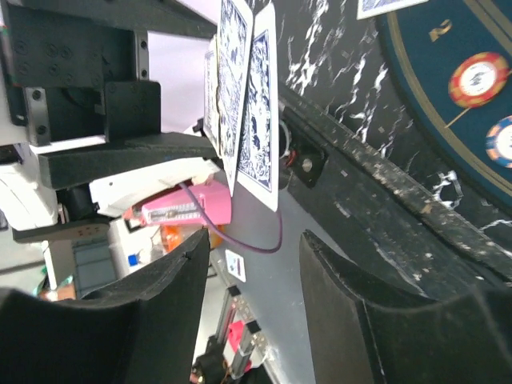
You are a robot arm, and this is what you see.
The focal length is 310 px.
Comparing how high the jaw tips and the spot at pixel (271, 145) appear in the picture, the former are lower.
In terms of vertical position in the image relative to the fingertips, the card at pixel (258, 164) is further up.
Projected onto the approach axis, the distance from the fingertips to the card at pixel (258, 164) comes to 0.6 cm.
